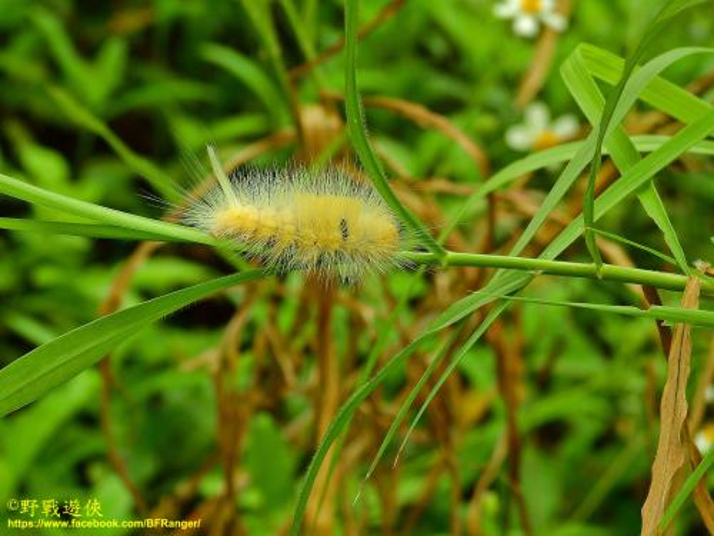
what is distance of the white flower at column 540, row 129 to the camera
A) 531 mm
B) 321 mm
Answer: A
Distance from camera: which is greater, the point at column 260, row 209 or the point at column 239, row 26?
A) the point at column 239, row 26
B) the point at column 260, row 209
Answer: A
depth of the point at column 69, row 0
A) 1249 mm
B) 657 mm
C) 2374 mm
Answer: B
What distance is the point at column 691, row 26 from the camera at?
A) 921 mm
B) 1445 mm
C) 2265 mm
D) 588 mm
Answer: D
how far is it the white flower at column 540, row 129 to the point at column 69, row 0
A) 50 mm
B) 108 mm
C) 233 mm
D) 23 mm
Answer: C
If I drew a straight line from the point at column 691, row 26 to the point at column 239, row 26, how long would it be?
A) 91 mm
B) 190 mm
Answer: B
